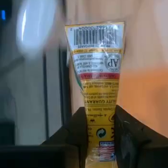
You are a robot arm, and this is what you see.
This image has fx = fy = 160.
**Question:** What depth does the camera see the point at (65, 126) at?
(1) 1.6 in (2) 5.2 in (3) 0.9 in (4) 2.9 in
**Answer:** (4)

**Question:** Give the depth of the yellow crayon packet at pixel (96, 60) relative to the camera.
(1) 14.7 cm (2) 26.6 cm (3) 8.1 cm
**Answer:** (3)

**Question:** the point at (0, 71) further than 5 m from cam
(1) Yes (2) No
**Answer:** (2)

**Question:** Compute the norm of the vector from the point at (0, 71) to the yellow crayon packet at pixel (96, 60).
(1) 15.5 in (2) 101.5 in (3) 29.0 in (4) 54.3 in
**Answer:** (2)

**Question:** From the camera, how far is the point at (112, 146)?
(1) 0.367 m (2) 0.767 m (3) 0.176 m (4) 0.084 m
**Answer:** (4)

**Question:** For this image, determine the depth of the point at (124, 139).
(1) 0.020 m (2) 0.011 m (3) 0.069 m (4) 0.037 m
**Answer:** (3)

